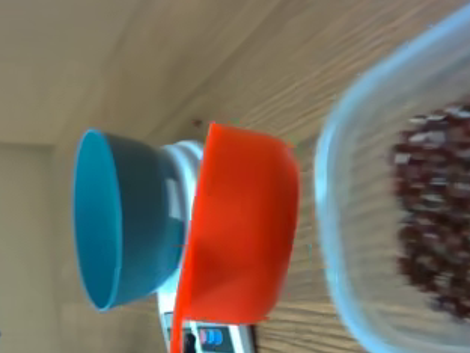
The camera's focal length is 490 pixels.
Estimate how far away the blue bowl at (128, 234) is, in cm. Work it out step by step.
Physical span: about 13.8 cm
Edges: (128, 139), (128, 302)
Span in the image = 302 - 139 = 163 px
Distance from the camera = focal length * physical span / span in the image = 490 * 13.8 / 163 = 41.5 cm
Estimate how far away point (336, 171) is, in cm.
21.1
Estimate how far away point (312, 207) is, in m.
0.33
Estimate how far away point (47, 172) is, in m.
1.19
